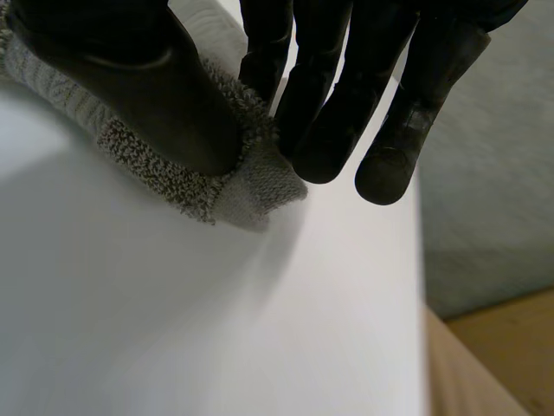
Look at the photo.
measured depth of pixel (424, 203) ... 0.745 m
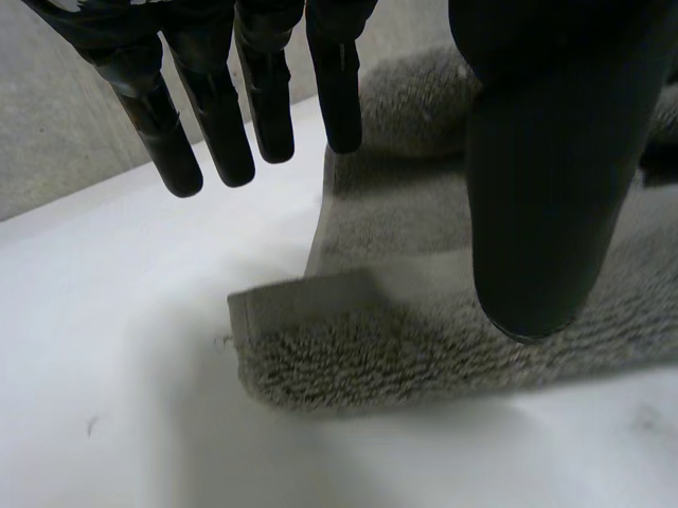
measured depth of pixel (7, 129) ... 0.520 m
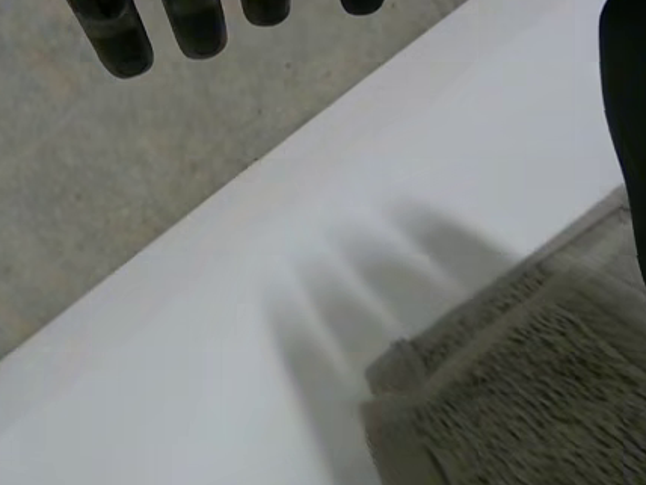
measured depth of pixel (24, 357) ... 0.505 m
